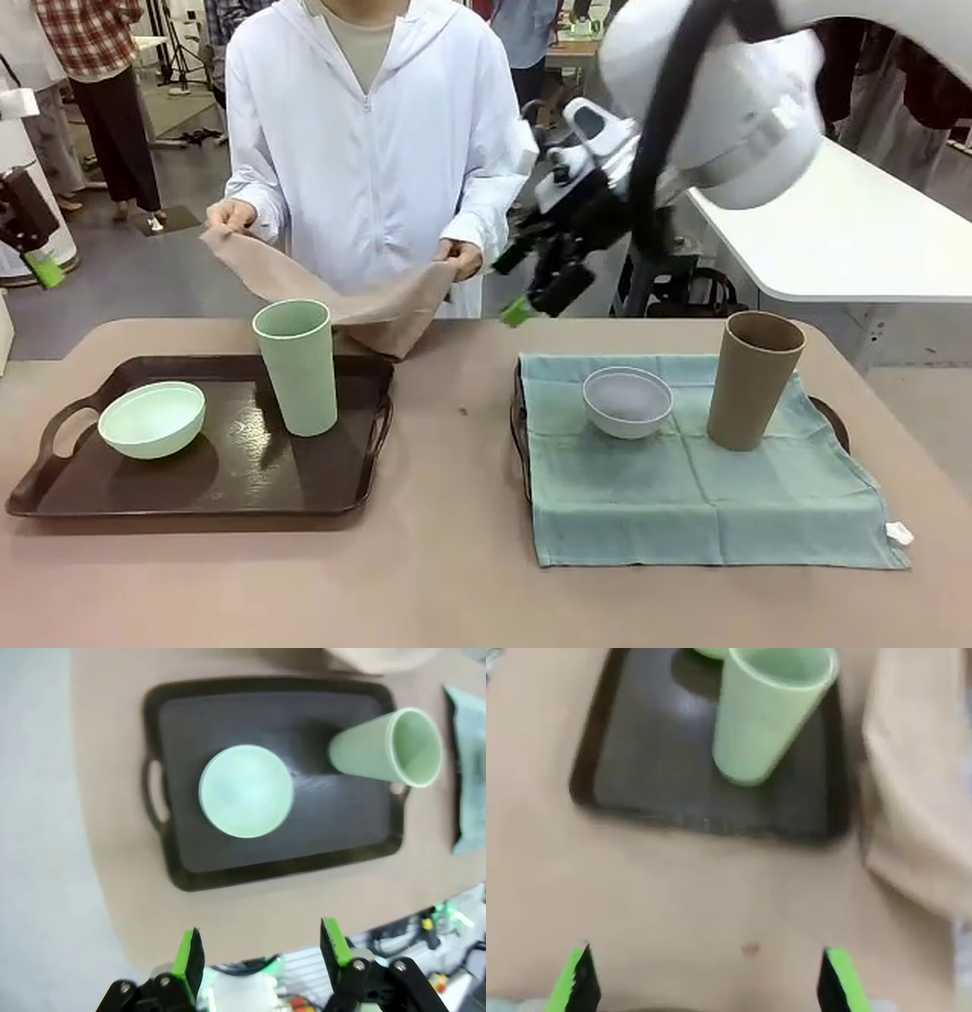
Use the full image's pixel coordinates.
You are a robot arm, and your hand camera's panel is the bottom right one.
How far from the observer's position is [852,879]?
16.11 inches

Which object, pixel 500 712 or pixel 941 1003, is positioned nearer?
pixel 941 1003

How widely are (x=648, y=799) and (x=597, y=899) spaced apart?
4.35 inches

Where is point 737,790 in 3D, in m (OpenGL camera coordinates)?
(0.009, 0.041, -0.422)

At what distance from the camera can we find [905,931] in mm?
395

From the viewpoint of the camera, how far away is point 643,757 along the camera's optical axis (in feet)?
1.376

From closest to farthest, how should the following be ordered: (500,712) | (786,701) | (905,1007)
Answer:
(786,701) < (905,1007) < (500,712)

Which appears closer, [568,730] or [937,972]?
[937,972]

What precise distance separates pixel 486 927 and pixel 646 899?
159 millimetres

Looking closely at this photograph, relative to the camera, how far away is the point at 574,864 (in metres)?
0.369

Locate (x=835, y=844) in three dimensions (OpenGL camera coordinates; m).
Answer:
(0.107, -0.014, -0.402)

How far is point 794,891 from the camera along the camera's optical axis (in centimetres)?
39.4

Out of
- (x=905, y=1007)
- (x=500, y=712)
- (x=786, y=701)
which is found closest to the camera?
(x=786, y=701)

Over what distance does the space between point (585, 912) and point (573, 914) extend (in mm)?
12

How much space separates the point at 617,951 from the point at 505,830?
16.8 centimetres

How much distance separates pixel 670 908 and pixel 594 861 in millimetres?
85

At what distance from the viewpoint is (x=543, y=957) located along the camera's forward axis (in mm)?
330

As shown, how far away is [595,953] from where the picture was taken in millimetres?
341

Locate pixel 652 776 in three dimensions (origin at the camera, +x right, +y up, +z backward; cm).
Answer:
(-7.8, 5.5, -41.2)

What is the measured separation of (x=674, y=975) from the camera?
0.344 m

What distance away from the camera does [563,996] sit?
0.334 feet

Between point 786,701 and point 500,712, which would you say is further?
point 500,712

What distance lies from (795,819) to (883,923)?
0.143 meters
